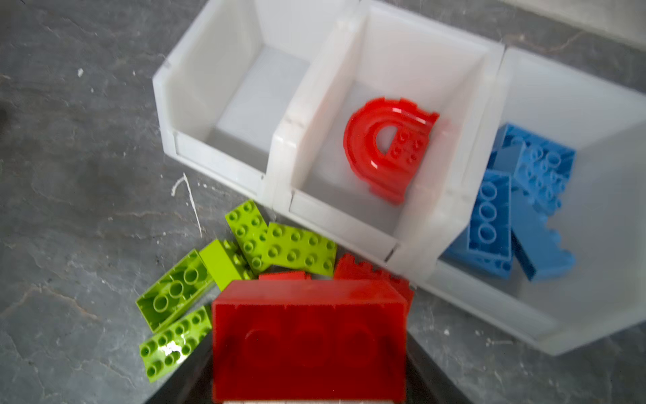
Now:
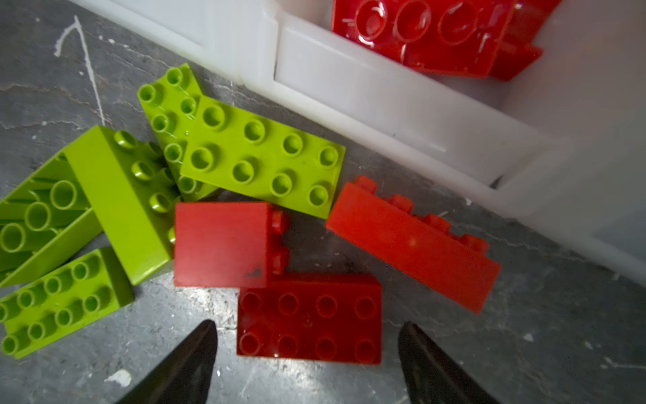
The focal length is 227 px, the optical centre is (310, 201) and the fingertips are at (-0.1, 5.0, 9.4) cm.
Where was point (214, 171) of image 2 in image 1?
[278, 257]
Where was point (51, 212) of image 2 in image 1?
[183, 286]
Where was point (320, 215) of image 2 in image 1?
[328, 274]
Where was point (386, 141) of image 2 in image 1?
[339, 240]
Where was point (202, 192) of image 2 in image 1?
[263, 267]
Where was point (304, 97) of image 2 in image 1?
[302, 220]
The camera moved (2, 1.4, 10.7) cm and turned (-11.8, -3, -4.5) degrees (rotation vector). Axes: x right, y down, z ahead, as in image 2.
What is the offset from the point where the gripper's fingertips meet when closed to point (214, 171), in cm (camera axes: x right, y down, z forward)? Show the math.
In image 1: (278, 257)
Lens distortion: small
With the camera's turn undone = (278, 257) rotated by (11.8, 3, 4.5) degrees = (288, 207)
Shift in x = 288 - 214 = 74 px
Pixels from centre = 288 - 310 = -22 px
Depth = (focal length * move right - pixels from centre * move ahead) / shift = (227 * 2 - (-22) * 10.7) / 74 = (454 - (-235.4)) / 74 = 689.4 / 74 = 9.3 cm
Right of the camera = (x - centre x) * depth / focal length = (214 - 310) * 9.3 / 227 = -3.9 cm
Down from the camera = (y - centre y) * depth / focal length = (171 - 201) * 9.3 / 227 = -1.2 cm
From the fingertips = (right, down, depth) - fingertips = (-3.9, -1.2, 9.3) - (-0.1, 5.0, 9.4) = (-3.8, -6.2, -0.1) cm
Would closing now pinch that exact spot? no
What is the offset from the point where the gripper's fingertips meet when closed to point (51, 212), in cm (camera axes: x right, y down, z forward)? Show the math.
In image 1: (183, 286)
Lens distortion: small
With the camera's turn undone = (183, 286) rotated by (11.8, 3, 4.5) degrees = (200, 226)
Shift in x = 200 - 51 = 149 px
Pixels from centre = 200 - 310 = -110 px
Depth = (focal length * move right - pixels from centre * move ahead) / shift = (227 * 2 - (-110) * 10.7) / 149 = (454 - (-1177)) / 149 = 1631 / 149 = 10.9 cm
Right of the camera = (x - centre x) * depth / focal length = (51 - 310) * 10.9 / 227 = -12.4 cm
Down from the camera = (y - centre y) * depth / focal length = (212 - 201) * 10.9 / 227 = 0.5 cm
From the fingertips = (right, down, depth) - fingertips = (-12.4, 0.5, 10.9) - (-0.1, 5.0, 9.4) = (-12.3, -4.5, 1.5) cm
Would closing now pinch that exact spot? no
